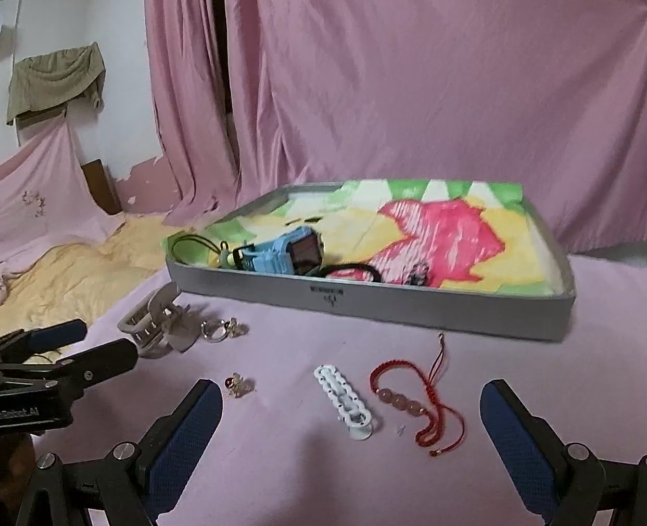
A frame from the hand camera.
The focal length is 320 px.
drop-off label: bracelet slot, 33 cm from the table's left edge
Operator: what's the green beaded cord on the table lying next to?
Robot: The beaded cord is red, not green, and it lies next to the white wavy clip.
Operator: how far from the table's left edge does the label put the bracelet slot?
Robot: 33 cm
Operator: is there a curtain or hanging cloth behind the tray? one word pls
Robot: Yes
Operator: Distance of the blue watch near (283, 254) from the lens?
Robot: 0.248m
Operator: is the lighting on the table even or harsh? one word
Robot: Even
